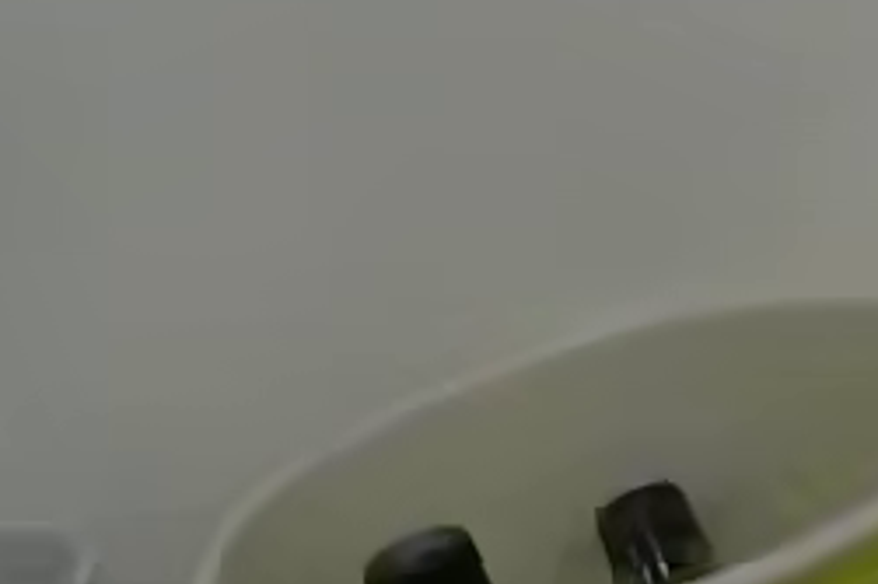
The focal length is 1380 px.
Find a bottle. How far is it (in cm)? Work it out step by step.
Location: (641, 543)
Edges: (607, 553), (697, 523)
Size in pixels = √((697 - 607)² + (553 - 523)²) = 95 px
Actual size ≈ 2.8 cm
Distance from the camera = focal length × actual size / size in pixels = 1380 × 2.8 / 95 = 40.7 cm
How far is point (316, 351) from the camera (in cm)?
44.3
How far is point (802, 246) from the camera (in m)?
0.409
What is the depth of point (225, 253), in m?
0.438
